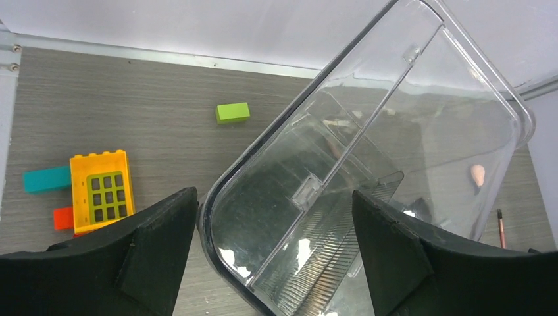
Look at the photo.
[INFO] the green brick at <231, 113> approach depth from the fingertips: 26.7cm
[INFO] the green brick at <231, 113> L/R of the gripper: left
